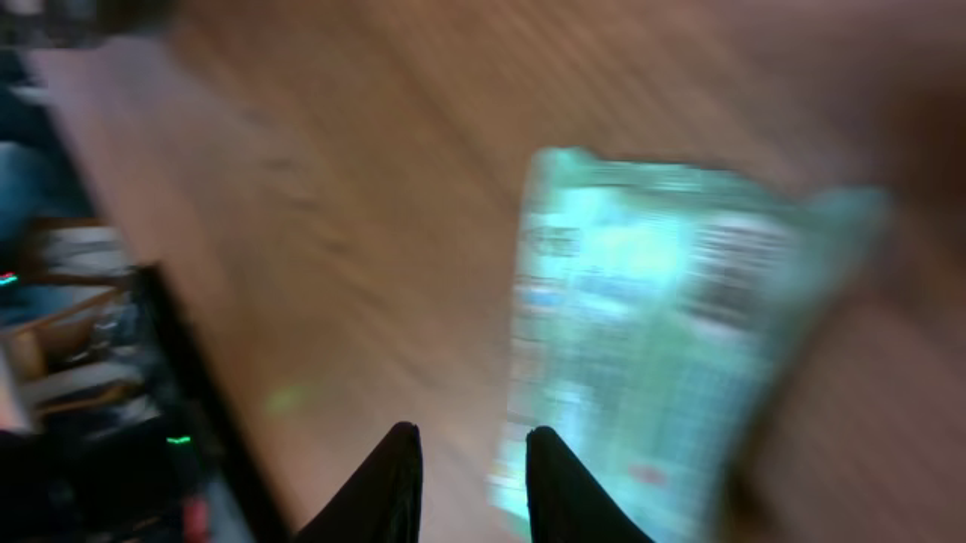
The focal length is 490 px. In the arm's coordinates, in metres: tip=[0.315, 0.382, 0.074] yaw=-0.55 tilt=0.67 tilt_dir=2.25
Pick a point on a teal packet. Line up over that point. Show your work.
Teal packet: pixel (682, 270)
Spot straight below the gripper: (631, 334)
Error right in the image ~ 0.014 m
Error up in the image ~ 0.024 m
Image right, in the arm's axes = (cos(yaw), sin(yaw)) = (cos(-0.55), sin(-0.55)) = (0.853, -0.523)
Image up, in the arm's axes = (-sin(yaw), cos(yaw)) = (0.523, 0.853)
Move = error right * image right + error up * image up = 0.014 * (0.853, -0.523) + 0.024 * (0.523, 0.853) = (0.024, 0.013) m
New position = tip + move = (0.315, 0.382) + (0.024, 0.013) = (0.339, 0.395) m
Distance to move = sqrt(0.024**2 + 0.013**2) = 0.027 m
Lined up before the move (within 0.02 m)? 0.027 >= 0.02, so no
